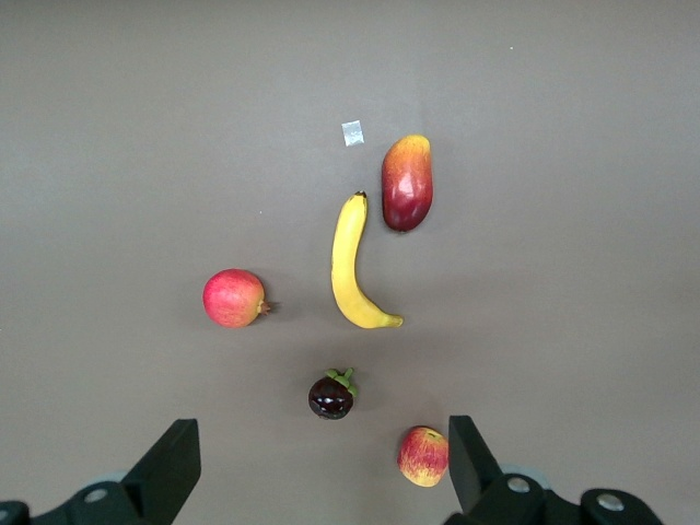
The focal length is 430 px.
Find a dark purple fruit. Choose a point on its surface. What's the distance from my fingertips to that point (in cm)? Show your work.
Where the fingertips would meet: at (326, 427), depth ≈ 16.4 cm
Dark purple fruit: at (331, 394), depth ≈ 56.5 cm
Forward = object depth - fingertip depth = 56.5 - 16.4 = 40.1 cm
Right of the fingertips ≈ -1.8 cm
Down from the fingertips ≈ 10.7 cm
Distance = √(forward² + right² + down²) = √(40.1² + (-1.8)² + 10.7²) = 41.5 cm
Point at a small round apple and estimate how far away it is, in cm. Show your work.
Position in the image: (423, 453)
Edge pixels: (411, 482), (436, 431)
Size in the image = √((436 - 411)² + (482 - 431)²) = 57 px
Real size ≈ 7.5 cm
Distance = focal length × real size / size in the image = 430 × 7.5 / 57 = 56.6 cm
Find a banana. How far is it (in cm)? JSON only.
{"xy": [356, 306], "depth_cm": 56.1}
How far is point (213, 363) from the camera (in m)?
0.613
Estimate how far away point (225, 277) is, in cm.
53.9
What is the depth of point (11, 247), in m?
0.595
